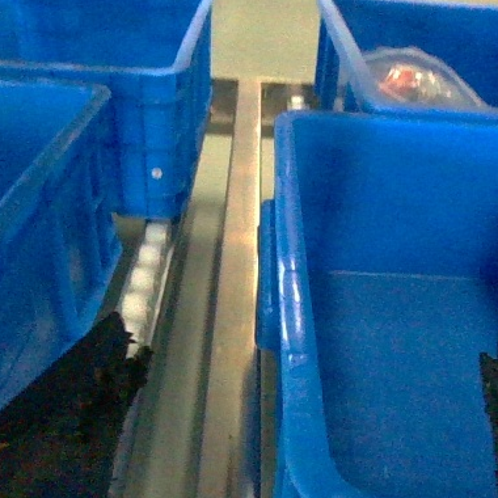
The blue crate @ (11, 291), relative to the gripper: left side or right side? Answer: Left
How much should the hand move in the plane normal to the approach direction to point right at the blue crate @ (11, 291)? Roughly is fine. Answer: Left by 6 inches and down by 5 inches
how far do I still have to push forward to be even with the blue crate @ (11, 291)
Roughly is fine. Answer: 6 inches
